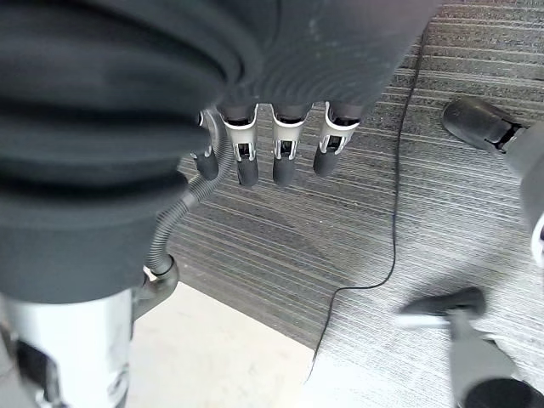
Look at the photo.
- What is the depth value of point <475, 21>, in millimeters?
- Roughly 439 millimeters from the viewpoint.
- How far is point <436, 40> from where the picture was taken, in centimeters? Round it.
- The depth is 47 centimeters.
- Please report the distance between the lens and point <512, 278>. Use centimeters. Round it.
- That's 53 centimeters.
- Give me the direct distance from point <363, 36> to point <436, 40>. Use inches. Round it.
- Estimated: 22 inches.
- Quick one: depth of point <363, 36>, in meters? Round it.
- I'd say 0.07 meters.
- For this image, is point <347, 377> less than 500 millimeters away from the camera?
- no
